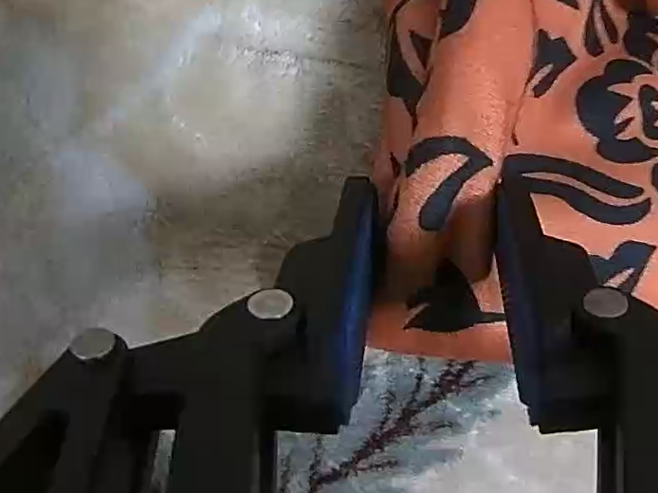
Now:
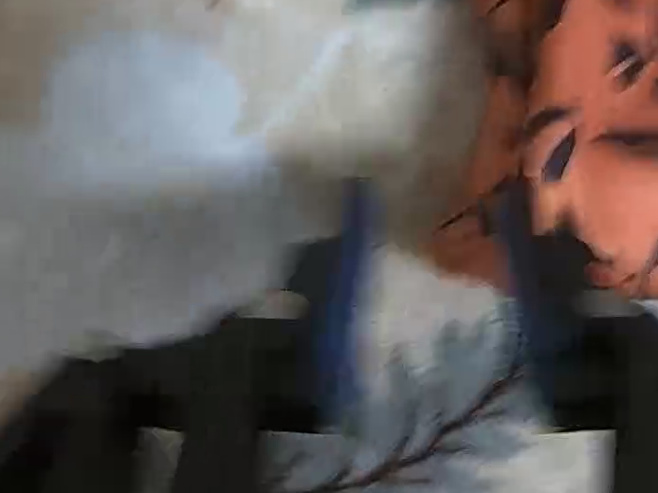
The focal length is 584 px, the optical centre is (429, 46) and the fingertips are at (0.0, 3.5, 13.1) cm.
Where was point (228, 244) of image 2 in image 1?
[60, 258]
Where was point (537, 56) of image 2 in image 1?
[444, 52]
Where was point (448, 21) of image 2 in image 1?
[344, 9]
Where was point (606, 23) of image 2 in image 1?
[534, 14]
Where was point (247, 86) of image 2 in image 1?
[88, 76]
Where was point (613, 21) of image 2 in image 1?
[544, 12]
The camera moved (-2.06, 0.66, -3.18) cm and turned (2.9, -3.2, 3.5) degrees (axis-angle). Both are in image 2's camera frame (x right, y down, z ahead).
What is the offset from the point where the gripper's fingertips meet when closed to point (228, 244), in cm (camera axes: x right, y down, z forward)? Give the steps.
Same point in image 1: (60, 258)
Lens distortion: too large to triangulate
Depth ≈ 13.6 cm
Right of the camera ≈ -5.1 cm
Down from the camera ≈ 5.0 cm
From the fingertips = (right, down, depth) - fingertips = (-5.1, 5.0, 13.6) - (0.0, 3.5, 13.1) = (-5.1, 1.5, 0.5) cm
Would the fingertips close on that exact spot? no
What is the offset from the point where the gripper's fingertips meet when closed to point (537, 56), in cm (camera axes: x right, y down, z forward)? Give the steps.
Same point in image 1: (444, 52)
Lens distortion: small
With the camera's turn undone = (444, 52) rotated by (-2.9, 3.2, -3.5) degrees = (478, 80)
Disparity in x = 478 - 537 = -59 px
Pixels from centre = 478 - 429 = 49 px
Depth = (focal length * move right - pixels from centre * move ahead) / disparity = (584 * (-2.06) - 49 * (-3.18)) / (-59) = (-1203.04 - (-155.82)) / (-59) = -1047.22 / (-59) = 17.7 cm
Right of the camera = (x - centre x) * depth / focal length = (537 - 429) * 17.7 / 584 = 3.3 cm
Down from the camera = (y - centre y) * depth / focal length = (56 - 46) * 17.7 / 584 = 0.3 cm
From the fingertips = (right, down, depth) - fingertips = (3.3, 0.3, 17.7) - (0.0, 3.5, 13.1) = (3.3, -3.2, 4.6) cm
Would the fingertips close on that exact spot? no
